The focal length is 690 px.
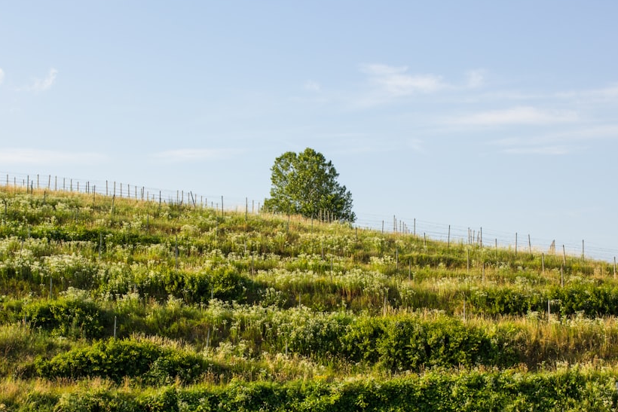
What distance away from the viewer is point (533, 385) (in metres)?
22.6

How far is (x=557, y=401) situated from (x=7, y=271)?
23151 mm

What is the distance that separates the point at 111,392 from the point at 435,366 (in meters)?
11.9

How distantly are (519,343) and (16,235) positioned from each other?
26.7 m

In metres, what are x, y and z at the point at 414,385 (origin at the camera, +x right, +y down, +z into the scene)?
(3.42, 5.81, 22.46)

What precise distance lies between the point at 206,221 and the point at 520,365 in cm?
2540

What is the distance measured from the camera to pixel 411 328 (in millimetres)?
27202

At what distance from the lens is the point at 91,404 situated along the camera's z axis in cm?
1980

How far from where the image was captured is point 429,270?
39208 millimetres

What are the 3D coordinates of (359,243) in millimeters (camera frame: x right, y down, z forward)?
(3197, 2414, 44344)

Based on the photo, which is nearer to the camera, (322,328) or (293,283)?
(322,328)

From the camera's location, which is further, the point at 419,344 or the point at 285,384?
the point at 419,344

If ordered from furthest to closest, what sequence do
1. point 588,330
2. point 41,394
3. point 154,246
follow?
point 154,246 → point 588,330 → point 41,394

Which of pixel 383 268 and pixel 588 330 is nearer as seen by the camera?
pixel 588 330

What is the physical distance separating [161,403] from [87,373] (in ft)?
12.5

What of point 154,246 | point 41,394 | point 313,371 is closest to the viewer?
point 41,394

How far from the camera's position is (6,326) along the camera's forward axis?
82.0 feet

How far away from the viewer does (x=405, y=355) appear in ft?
86.8

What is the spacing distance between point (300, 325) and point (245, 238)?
15.1m

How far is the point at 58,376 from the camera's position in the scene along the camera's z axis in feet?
73.1

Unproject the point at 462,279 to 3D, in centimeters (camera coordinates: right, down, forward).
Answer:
(825, 394, 3754)

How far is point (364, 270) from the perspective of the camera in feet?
124

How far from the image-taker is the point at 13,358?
76.1ft
